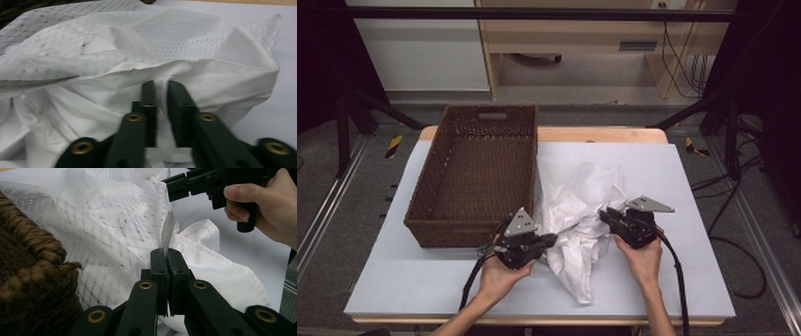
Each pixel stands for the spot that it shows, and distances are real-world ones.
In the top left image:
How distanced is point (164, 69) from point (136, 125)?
0.217ft

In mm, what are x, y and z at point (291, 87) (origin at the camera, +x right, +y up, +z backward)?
(145, -3, -152)

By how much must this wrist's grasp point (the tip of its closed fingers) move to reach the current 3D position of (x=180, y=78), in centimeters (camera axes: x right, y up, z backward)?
(1.8, 1.1, -1.5)

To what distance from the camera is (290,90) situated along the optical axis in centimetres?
15.0

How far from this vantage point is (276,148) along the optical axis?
5.5cm

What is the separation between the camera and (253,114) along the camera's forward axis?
135 millimetres

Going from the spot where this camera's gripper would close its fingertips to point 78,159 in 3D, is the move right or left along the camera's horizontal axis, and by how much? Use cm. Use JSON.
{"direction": "left", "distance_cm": 3.2}

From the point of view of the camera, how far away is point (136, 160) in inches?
1.88

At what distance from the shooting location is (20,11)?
15.6cm

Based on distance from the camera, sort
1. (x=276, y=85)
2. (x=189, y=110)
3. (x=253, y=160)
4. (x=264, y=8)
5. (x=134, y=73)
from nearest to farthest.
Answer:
(x=253, y=160)
(x=189, y=110)
(x=134, y=73)
(x=276, y=85)
(x=264, y=8)

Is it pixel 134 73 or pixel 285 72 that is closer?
pixel 134 73

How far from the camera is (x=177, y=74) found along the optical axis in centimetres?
12.4

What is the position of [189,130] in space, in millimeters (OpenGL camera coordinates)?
(20, -23, -75)

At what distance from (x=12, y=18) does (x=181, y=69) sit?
0.573ft

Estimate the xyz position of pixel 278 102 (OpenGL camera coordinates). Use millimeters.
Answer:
(124, -18, -144)

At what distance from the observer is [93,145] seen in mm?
58

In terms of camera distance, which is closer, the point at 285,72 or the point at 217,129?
the point at 217,129

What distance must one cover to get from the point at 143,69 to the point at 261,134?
0.375 ft

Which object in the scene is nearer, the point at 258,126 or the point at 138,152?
the point at 138,152

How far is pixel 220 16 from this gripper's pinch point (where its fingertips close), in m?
0.226

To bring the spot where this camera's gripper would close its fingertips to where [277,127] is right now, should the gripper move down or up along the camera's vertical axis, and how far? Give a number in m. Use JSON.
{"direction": "down", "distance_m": 0.031}

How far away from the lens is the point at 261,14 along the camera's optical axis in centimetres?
24.6

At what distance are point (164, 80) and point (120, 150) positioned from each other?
0.078 m

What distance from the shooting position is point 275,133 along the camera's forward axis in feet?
0.418

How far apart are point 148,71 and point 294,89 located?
149 millimetres

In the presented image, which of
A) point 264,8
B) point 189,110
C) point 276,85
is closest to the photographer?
point 189,110
